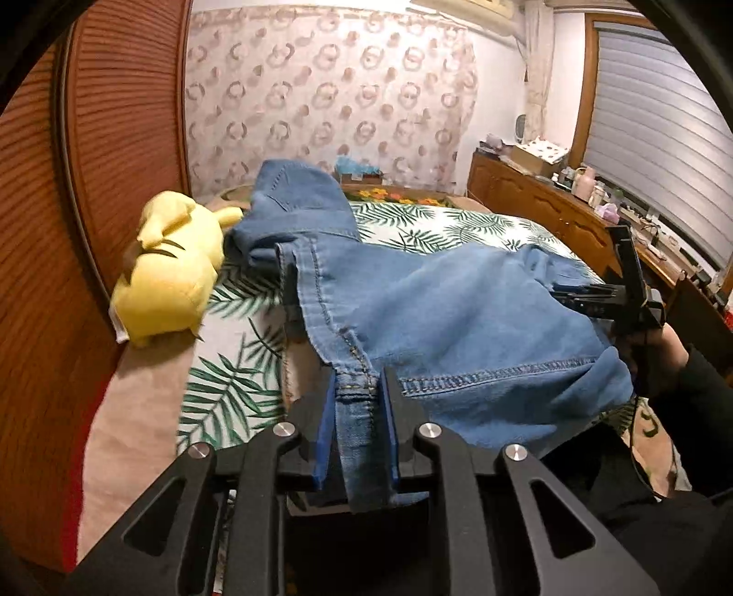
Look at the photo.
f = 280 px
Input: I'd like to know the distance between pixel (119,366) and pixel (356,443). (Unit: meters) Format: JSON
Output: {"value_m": 0.62}
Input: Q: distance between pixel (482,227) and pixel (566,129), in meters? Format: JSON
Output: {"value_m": 2.04}
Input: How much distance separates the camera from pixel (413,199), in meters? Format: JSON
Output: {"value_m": 1.51}
